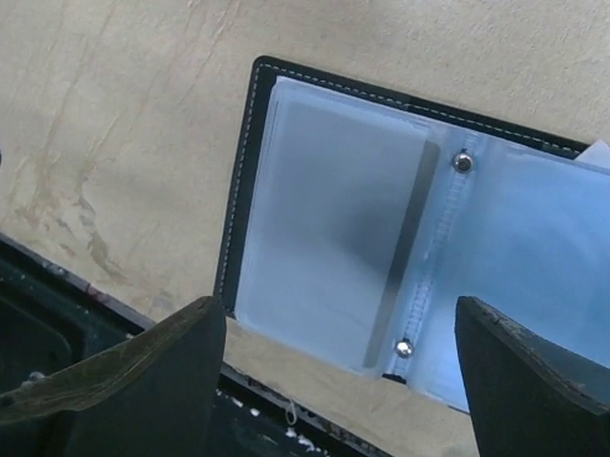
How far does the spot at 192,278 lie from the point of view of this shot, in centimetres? 23.3cm
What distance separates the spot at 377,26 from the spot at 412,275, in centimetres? 8.3cm
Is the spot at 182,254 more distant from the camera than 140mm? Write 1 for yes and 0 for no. 1
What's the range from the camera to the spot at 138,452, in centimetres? 9.0cm
